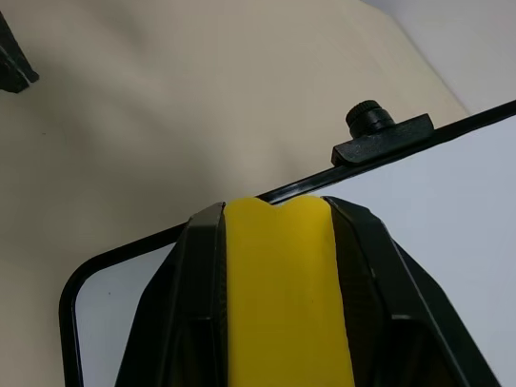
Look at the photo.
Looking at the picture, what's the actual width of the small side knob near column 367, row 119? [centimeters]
roughly 1.3 cm

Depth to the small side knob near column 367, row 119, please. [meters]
roughly 0.128 m

